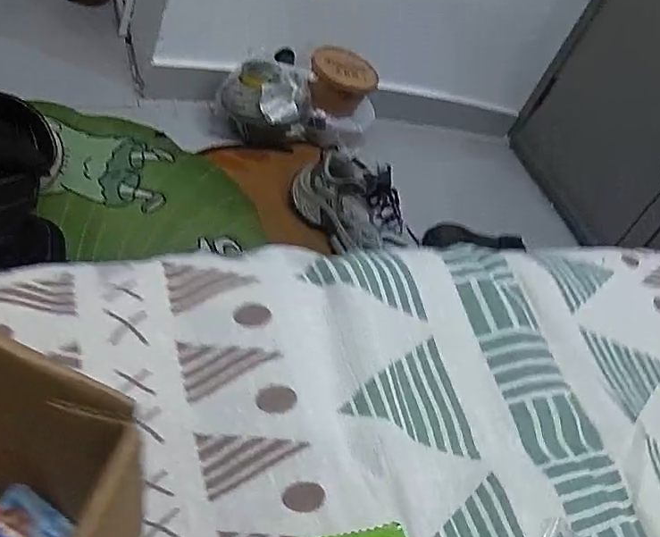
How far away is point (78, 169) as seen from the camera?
1.024 metres

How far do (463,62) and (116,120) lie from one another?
76.1cm

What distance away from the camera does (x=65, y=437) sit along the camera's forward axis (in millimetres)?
173

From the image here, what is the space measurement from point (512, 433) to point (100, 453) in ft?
0.721

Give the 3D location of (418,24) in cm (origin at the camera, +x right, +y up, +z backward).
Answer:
(17.9, 51.9, -132.8)

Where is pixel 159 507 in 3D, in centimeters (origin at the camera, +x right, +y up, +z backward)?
(-6.8, -9.2, -24.2)

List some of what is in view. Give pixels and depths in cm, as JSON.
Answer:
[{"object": "green mat", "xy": [137, 197], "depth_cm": 102.2}, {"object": "brown lid", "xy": [343, 76], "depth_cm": 120.0}]

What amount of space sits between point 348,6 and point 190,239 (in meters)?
0.596

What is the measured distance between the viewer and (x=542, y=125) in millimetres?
1560

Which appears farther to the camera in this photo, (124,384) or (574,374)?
(574,374)

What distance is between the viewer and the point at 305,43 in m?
1.285

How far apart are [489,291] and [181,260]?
0.585 feet

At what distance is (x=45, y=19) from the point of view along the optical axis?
134.5 cm

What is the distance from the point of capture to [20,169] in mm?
829

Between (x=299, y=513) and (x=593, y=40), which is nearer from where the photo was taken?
(x=299, y=513)

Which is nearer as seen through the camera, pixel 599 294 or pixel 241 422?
pixel 241 422

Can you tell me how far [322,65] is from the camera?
1198 mm

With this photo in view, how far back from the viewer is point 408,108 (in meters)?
1.477
